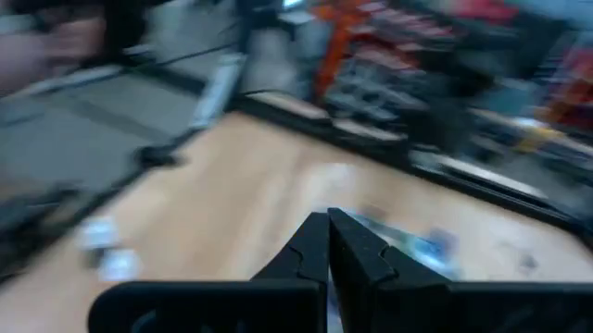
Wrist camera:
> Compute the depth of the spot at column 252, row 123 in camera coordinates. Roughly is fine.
approximately 23 in
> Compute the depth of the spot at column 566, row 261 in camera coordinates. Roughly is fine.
approximately 19 in
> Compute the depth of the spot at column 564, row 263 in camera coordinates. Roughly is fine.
approximately 19 in
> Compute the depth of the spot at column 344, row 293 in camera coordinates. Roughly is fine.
approximately 3 in
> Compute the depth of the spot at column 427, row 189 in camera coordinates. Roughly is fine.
approximately 22 in
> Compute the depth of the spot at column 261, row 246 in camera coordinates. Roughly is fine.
approximately 13 in
